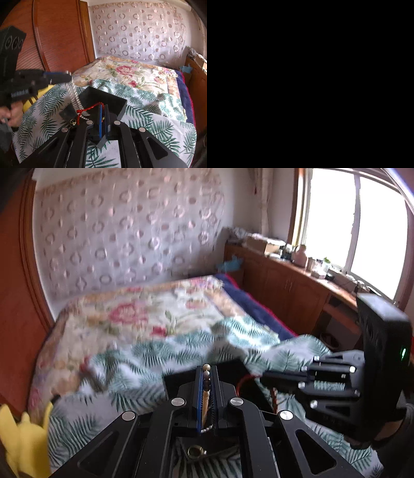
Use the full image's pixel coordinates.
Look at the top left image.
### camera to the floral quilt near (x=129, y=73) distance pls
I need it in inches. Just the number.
36.1

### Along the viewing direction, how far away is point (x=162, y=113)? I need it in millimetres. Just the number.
363

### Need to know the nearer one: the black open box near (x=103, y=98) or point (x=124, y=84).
black open box near (x=103, y=98)

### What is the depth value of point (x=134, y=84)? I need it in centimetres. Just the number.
74.0

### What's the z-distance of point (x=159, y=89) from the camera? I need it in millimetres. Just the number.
644

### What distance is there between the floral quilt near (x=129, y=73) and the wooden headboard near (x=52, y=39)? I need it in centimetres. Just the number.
102.8

